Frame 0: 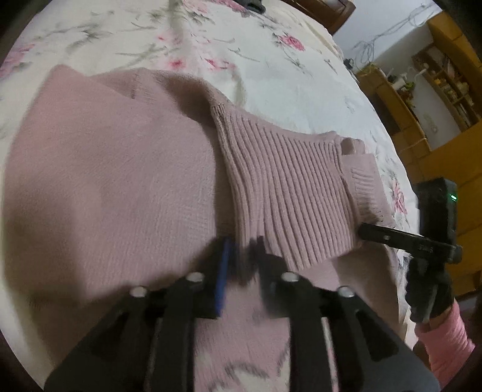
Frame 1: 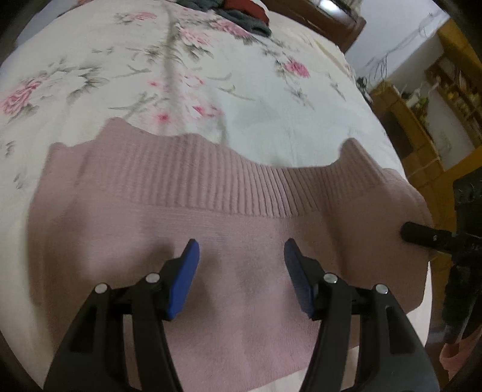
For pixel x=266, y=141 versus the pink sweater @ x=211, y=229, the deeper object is pixel x=266, y=141.
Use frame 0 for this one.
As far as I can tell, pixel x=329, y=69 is 46 cm from the camera.
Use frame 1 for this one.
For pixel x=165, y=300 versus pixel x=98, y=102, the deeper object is pixel x=98, y=102.
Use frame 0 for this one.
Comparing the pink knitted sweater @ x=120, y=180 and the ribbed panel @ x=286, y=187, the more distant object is the ribbed panel.
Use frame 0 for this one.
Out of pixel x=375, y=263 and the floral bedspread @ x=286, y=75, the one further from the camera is the floral bedspread @ x=286, y=75.
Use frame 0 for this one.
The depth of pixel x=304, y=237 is 15 cm.
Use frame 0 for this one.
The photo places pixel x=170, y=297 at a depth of 6 cm.
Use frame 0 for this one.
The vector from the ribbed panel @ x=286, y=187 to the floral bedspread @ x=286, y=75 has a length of 27 cm.
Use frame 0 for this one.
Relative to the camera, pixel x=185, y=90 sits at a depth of 14 cm.
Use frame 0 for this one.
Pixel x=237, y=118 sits 15 cm from the camera.
